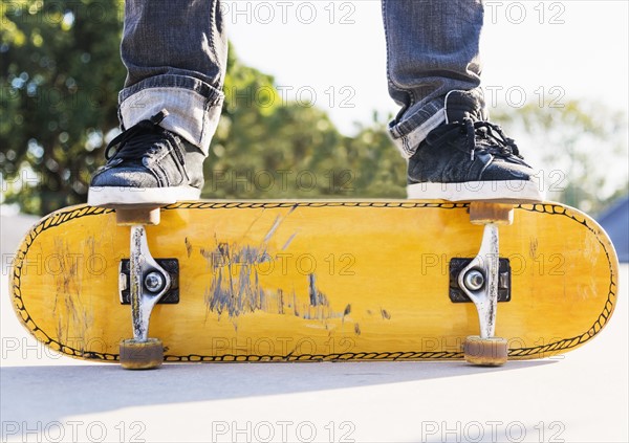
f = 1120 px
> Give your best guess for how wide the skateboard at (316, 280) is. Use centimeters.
20.4 centimeters
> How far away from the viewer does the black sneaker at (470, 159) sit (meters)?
1.441 meters
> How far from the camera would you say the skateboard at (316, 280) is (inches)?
57.7 inches
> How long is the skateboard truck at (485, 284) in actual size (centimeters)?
20.8 centimeters
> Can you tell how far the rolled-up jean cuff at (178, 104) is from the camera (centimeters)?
151.7 centimeters
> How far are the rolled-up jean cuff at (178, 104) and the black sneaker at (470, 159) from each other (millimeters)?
400 millimeters
